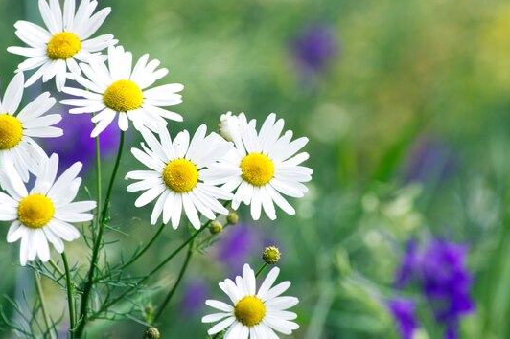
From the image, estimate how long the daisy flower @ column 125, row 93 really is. approximately 4 cm
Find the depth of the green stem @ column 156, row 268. approximately 36 cm
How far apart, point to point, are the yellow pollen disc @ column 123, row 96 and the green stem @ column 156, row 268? approximately 6 cm
